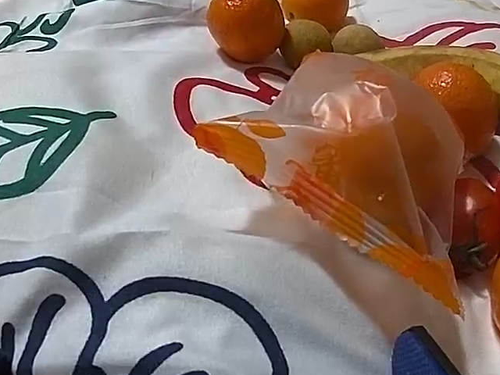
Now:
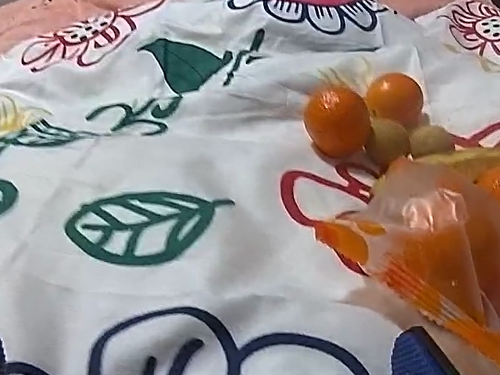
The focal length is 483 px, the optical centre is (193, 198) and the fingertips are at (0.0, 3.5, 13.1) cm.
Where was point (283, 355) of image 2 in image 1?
[160, 305]
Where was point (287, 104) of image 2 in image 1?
[192, 8]
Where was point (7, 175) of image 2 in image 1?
out of view
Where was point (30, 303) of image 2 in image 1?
out of view
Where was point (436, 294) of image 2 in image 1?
[357, 213]
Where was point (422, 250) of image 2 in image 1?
[336, 155]
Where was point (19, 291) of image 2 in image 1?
out of view
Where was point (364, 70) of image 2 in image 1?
out of view
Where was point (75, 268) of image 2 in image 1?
out of view
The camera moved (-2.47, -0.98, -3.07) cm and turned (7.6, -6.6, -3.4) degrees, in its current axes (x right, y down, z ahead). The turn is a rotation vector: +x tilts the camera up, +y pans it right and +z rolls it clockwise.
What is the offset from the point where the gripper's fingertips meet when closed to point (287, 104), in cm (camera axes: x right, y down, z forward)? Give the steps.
Match in image 1: (192, 8)
Lens distortion: too large to triangulate
Estimated depth ≈ 29.8 cm
Right of the camera ≈ 5.9 cm
Down from the camera ≈ -6.0 cm
From the fingertips = (right, down, depth) - fingertips = (5.9, -6.0, 29.8) - (0.0, 3.5, 13.1) = (5.9, -9.5, 16.7) cm
Is that point where the fingertips would close? no
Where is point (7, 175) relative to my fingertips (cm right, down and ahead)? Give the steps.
Match in image 1: out of view, so can't triangulate
Estimated depth ≈ 20.9 cm
Right of the camera ≈ -8.5 cm
Down from the camera ≈ -1.1 cm
From the fingertips = (right, down, depth) - fingertips = (-8.5, -1.1, 20.9) - (0.0, 3.5, 13.1) = (-8.5, -4.6, 7.8) cm
Is that point where the fingertips would close? no
